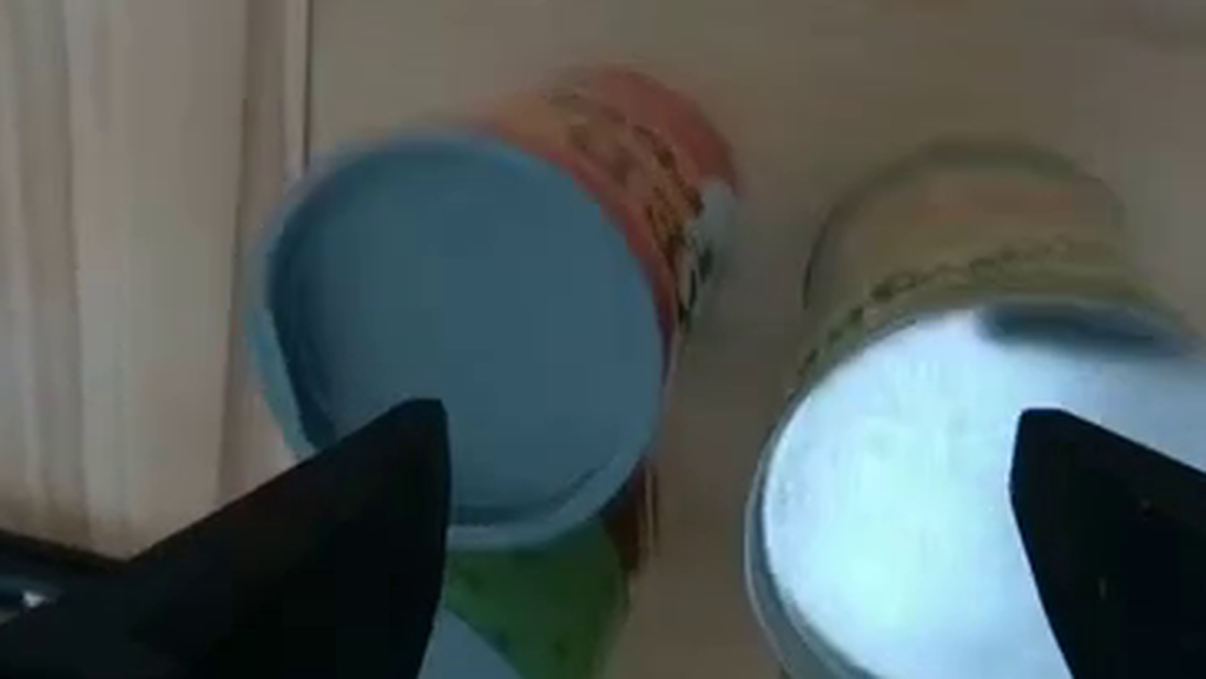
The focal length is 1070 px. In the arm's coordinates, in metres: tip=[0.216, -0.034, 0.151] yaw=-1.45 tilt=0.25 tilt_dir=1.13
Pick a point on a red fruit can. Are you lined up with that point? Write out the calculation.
Red fruit can: at (472, 341)
Spot straight below the gripper: (787, 386)
Offset right in the image: about -0.048 m
Offset up in the image: about -0.001 m
Image right, in the arm's axes = (cos(yaw), sin(yaw)) = (cos(-1.45), sin(-1.45)) = (0.121, -0.993)
Image up, in the arm's axes = (-sin(yaw), cos(yaw)) = (0.993, 0.121)
Move = offset right * image right + offset up * image up = -0.048 * (0.121, -0.993) + (-0.001) * (0.993, 0.121) = (-0.007, 0.048) m
Target = tip + move = (0.216, -0.034) + (-0.007, 0.048) = (0.209, 0.014) m
Length of the move = sqrt((-0.007)^2 + 0.048^2) = 0.049 m
Lined up (within 0.02 m)? 0.049 >= 0.02, so no
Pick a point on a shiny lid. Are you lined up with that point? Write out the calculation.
Shiny lid: at (904, 509)
Spot straight below the gripper: (787, 386)
Offset right in the image: about 0.015 m
Offset up in the image: about -0.016 m
Image right, in the arm's axes = (cos(yaw), sin(yaw)) = (cos(-1.45), sin(-1.45)) = (0.121, -0.993)
Image up, in the arm's axes = (-sin(yaw), cos(yaw)) = (0.993, 0.121)
Move = offset right * image right + offset up * image up = 0.015 * (0.121, -0.993) + (-0.016) * (0.993, 0.121) = (-0.014, -0.017) m
Target = tip + move = (0.216, -0.034) + (-0.014, -0.017) = (0.202, -0.051) m
Length of the move = sqrt((-0.014)^2 + (-0.017)^2) = 0.022 m
Lined up (within 0.02 m)? 0.022 >= 0.02, so no
